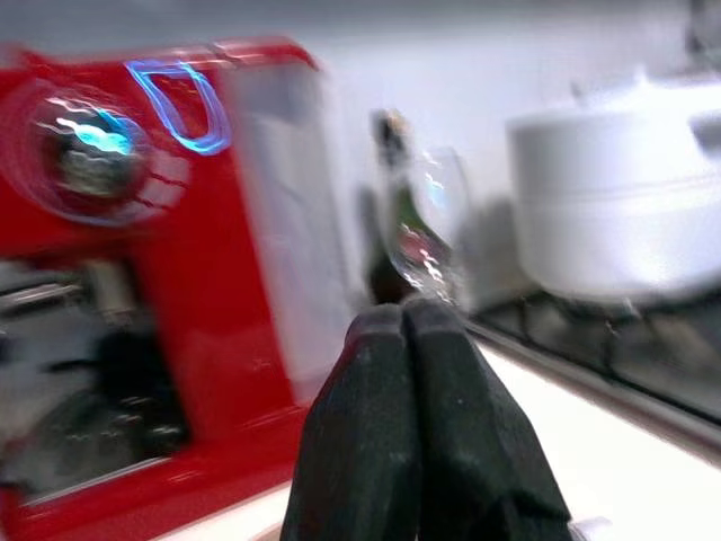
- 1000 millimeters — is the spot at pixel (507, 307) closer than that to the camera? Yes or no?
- Yes.
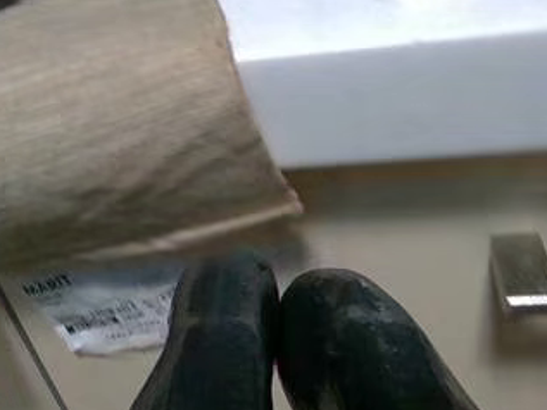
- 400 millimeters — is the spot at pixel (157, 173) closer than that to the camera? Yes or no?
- Yes.
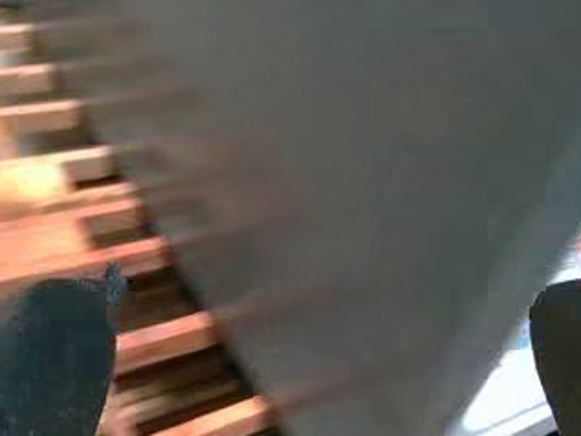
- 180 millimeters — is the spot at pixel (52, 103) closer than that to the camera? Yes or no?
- No.
